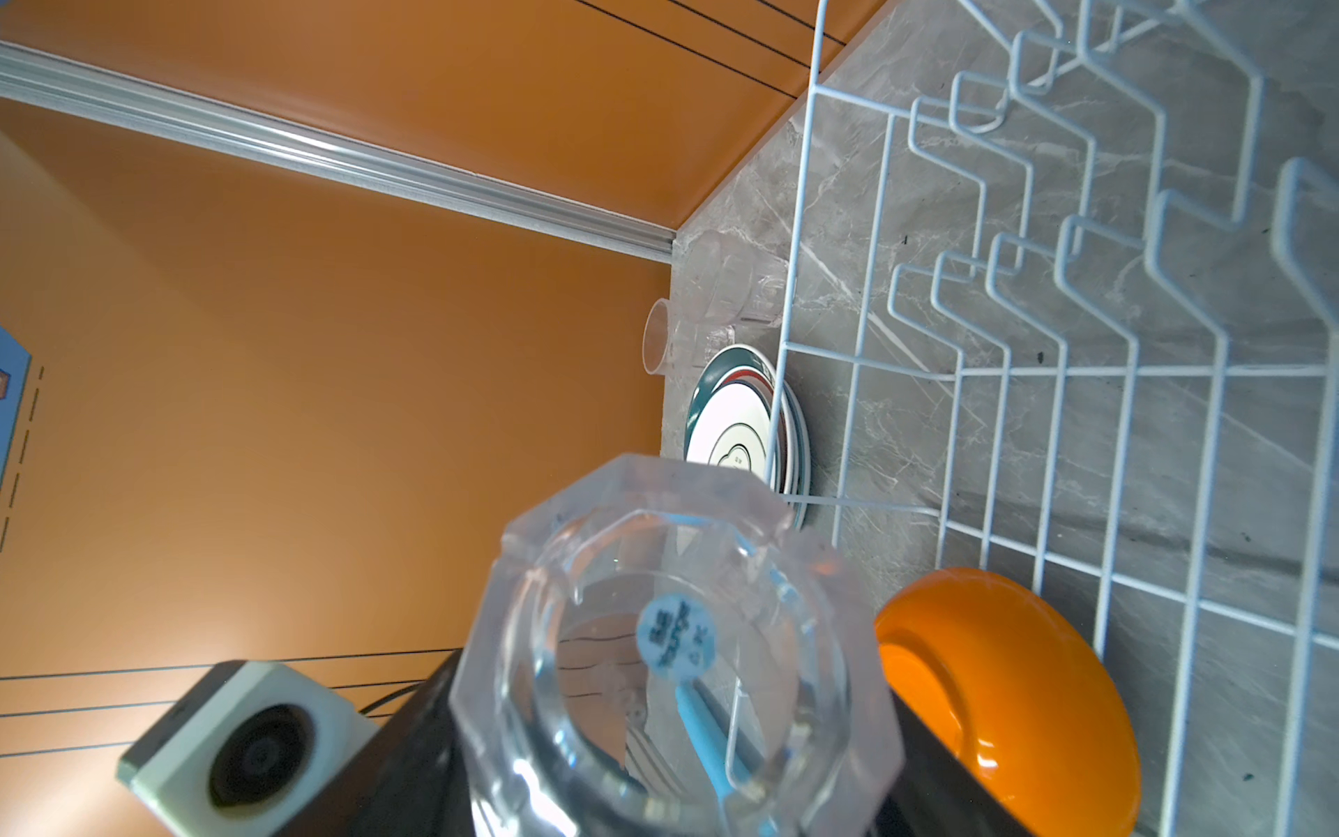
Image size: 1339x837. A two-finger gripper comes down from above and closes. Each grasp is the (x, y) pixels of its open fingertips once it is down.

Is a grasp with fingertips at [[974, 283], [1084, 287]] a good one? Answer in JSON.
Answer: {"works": false, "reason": "too_narrow"}

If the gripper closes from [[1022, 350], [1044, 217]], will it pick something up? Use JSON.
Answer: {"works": true}

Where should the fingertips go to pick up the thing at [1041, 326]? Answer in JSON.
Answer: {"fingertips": [[998, 339], [1022, 227]]}

